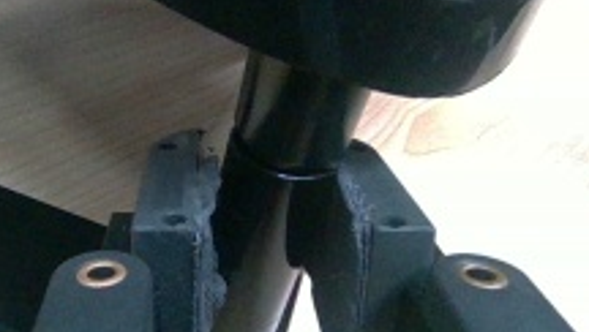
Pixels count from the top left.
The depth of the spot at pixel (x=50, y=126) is 186mm.
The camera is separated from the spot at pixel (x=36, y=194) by 165mm.
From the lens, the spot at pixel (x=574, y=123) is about 275mm away.
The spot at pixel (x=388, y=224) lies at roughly 83mm from the camera.
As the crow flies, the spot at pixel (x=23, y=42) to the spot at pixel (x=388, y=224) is 187mm.
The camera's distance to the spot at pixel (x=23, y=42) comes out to 217mm.
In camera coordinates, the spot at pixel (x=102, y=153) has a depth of 184mm.
